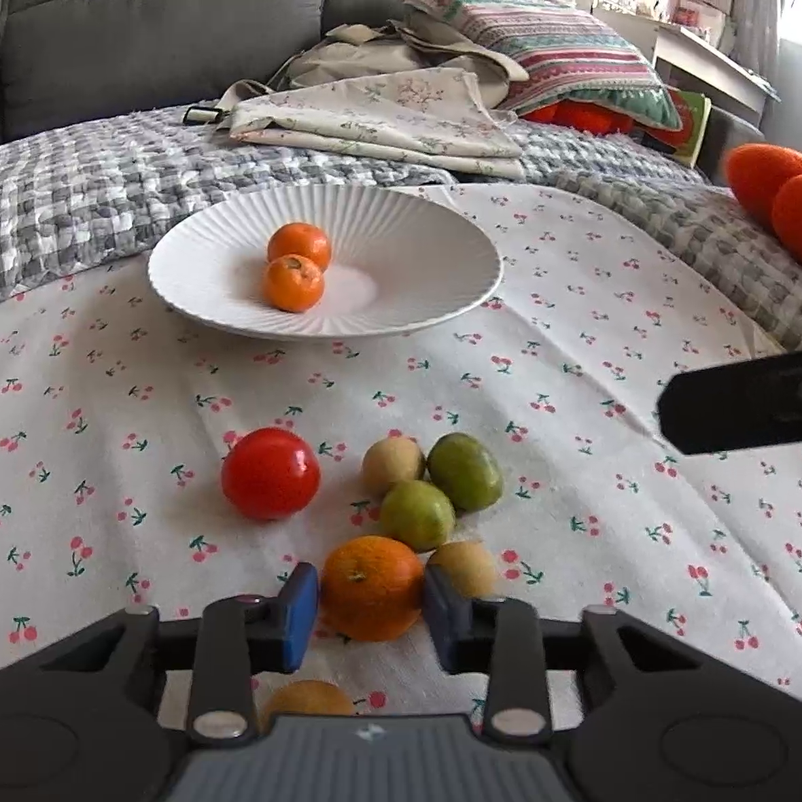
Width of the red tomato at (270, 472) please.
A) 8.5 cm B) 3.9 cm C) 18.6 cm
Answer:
B
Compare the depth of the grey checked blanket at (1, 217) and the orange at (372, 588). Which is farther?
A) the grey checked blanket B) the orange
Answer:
A
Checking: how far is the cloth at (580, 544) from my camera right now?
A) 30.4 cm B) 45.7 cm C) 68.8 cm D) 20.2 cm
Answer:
D
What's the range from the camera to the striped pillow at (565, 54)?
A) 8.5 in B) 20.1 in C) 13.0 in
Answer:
B
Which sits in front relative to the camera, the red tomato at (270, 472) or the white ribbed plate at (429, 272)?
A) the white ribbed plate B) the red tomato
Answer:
B
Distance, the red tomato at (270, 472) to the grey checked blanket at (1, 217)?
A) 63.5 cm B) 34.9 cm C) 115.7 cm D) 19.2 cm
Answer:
B
